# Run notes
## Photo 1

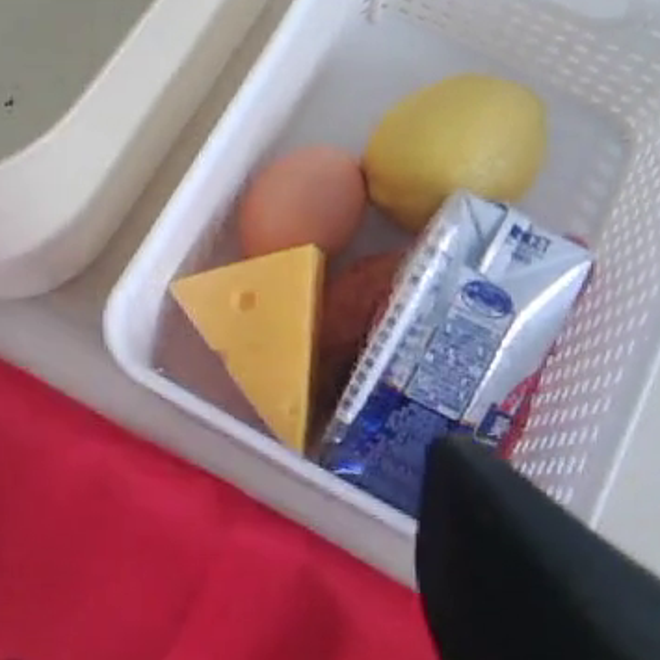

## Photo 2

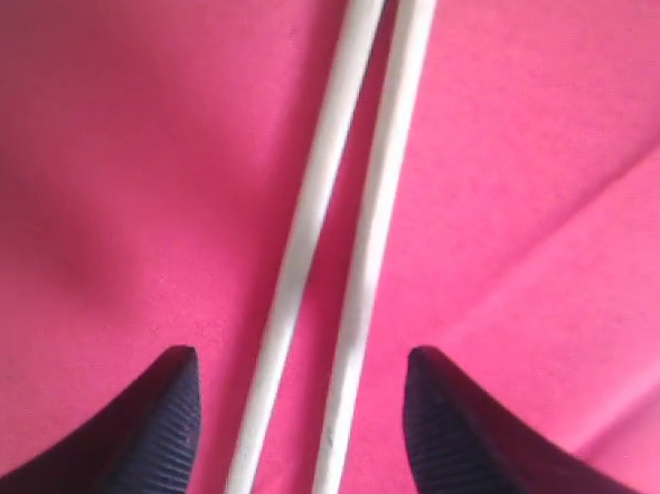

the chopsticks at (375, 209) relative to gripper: 2 cm right; 4 cm up; 2 cm forward.
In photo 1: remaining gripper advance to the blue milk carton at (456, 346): 15 cm.
